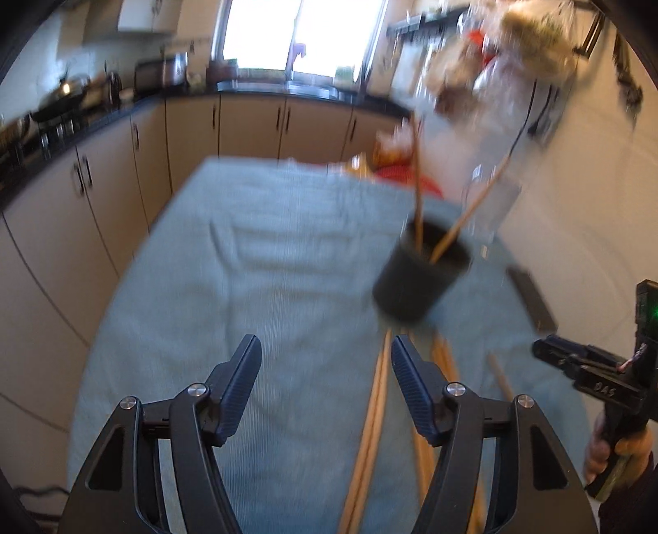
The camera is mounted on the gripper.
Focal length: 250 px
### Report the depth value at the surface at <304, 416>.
Depth: 18.7 centimeters.

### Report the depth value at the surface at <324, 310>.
Depth: 27.0 centimeters.

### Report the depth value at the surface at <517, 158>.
Depth: 54.0 centimeters.

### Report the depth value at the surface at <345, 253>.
Depth: 34.3 centimeters.

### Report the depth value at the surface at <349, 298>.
Depth: 28.9 centimeters.

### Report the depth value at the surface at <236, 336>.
Depth: 22.5 centimeters.

